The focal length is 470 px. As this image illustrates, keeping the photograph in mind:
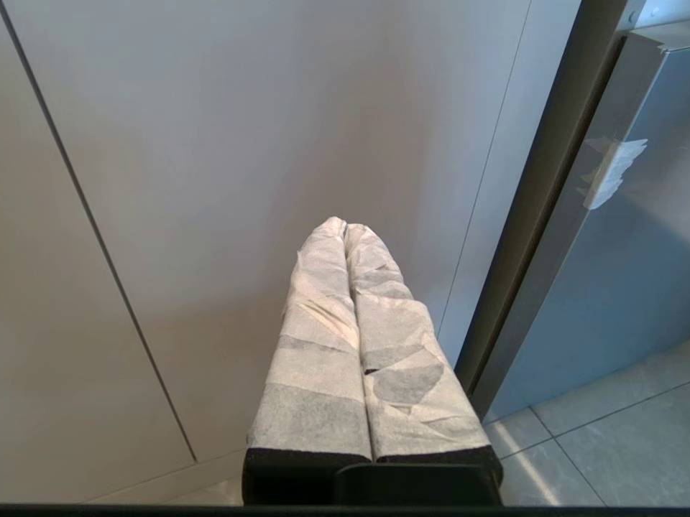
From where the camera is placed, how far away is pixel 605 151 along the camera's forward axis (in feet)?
1.889

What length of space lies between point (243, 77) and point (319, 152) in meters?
0.115

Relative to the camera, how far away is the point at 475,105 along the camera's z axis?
21.21 inches

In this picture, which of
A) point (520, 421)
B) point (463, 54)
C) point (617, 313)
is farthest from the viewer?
point (520, 421)

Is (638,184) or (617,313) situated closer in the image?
(638,184)

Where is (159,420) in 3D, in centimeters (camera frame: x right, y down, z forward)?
(-28.3, 24.6, 68.2)

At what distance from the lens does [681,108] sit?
0.551 m

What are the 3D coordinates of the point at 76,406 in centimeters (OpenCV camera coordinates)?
(-35.5, 19.6, 58.2)

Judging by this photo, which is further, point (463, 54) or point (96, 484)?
point (96, 484)

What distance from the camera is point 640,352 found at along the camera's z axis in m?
1.103

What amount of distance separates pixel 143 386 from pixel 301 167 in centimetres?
37.6

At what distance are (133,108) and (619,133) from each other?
51.1cm

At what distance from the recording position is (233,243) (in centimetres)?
51.3

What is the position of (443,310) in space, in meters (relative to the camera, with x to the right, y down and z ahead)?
(0.161, 0.088, 0.806)

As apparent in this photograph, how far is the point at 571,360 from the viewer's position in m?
0.966

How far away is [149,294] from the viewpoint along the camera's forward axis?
1.672 ft

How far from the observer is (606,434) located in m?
1.043

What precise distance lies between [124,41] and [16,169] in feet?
0.456

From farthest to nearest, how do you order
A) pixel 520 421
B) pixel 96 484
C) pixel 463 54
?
pixel 520 421 → pixel 96 484 → pixel 463 54

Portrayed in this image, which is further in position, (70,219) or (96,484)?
(96,484)

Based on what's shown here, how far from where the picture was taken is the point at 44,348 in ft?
1.623

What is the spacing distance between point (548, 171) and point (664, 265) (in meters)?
0.327

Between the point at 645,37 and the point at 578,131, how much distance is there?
0.121 m
